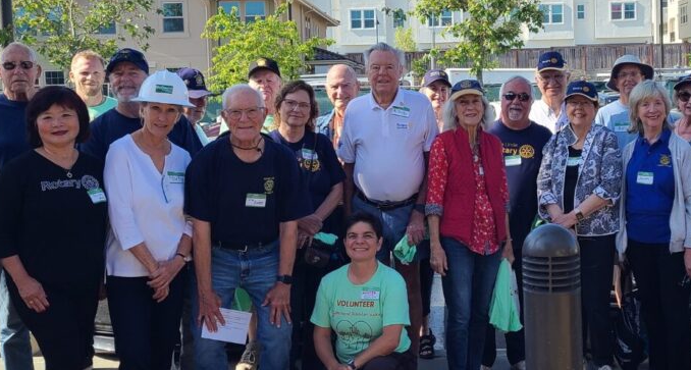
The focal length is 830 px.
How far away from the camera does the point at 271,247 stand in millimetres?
4787

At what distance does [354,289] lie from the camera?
4798mm

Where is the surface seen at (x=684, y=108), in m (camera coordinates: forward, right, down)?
(5.60, 2.29, -0.52)

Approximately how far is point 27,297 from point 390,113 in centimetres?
256

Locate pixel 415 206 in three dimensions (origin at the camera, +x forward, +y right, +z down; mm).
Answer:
(5502, 462, 142)

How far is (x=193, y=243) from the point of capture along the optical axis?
4.63 metres

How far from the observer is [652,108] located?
516cm

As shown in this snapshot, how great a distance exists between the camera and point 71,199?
164 inches

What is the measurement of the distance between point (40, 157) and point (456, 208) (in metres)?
2.45

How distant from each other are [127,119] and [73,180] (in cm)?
107

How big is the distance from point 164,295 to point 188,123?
1.41 metres

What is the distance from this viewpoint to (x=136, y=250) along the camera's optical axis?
4.37m

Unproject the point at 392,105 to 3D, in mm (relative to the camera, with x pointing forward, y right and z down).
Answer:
(5540, 315, -528)

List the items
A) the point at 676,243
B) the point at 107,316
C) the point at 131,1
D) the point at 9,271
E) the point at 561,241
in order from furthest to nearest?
the point at 131,1
the point at 107,316
the point at 676,243
the point at 9,271
the point at 561,241

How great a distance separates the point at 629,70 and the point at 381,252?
2.75 meters

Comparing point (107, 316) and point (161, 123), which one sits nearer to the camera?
point (161, 123)

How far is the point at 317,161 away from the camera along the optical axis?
17.9 ft

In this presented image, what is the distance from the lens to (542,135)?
5.84 m

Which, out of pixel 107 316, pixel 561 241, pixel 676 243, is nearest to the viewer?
pixel 561 241

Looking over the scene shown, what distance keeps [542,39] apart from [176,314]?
59772 mm

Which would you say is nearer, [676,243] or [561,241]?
[561,241]

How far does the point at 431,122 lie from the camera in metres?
5.61

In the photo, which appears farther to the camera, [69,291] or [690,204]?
[690,204]
